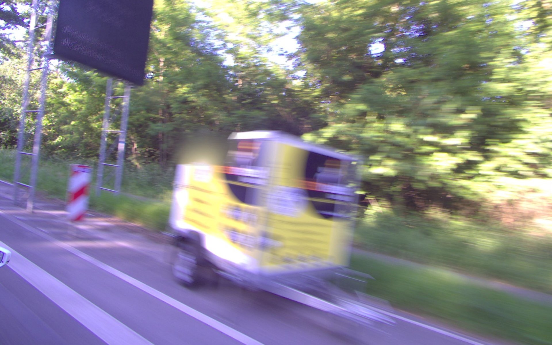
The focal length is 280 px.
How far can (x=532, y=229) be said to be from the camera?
8374 mm

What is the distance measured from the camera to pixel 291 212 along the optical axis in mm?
3169

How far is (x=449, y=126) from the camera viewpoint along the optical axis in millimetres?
7841

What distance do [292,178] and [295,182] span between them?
0.19ft

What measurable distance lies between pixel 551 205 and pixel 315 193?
9.02 m

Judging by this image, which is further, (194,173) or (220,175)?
(194,173)

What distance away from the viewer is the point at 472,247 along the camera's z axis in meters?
7.85

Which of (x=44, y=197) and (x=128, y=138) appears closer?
(x=44, y=197)

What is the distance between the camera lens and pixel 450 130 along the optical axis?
8221 mm

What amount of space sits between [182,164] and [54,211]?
16.6 feet

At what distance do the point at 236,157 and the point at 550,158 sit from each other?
11.0 metres

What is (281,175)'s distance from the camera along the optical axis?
304cm

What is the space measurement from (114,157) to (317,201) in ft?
72.0

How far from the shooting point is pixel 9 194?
8.80 meters

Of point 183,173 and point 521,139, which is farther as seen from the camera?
point 521,139

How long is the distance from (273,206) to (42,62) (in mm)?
7107

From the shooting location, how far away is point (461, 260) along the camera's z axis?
6978 mm

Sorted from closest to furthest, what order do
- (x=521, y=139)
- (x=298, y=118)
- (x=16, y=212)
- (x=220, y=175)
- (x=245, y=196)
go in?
(x=245, y=196) < (x=220, y=175) < (x=16, y=212) < (x=521, y=139) < (x=298, y=118)

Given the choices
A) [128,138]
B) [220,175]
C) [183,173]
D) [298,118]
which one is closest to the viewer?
[220,175]

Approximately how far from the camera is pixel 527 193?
823cm

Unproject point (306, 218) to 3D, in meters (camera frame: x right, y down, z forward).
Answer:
(0.35, 0.43, 3.33)

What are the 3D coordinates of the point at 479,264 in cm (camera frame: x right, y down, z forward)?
(481, 193, 675)

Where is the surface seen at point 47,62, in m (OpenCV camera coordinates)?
(-5.35, -2.63, 6.61)
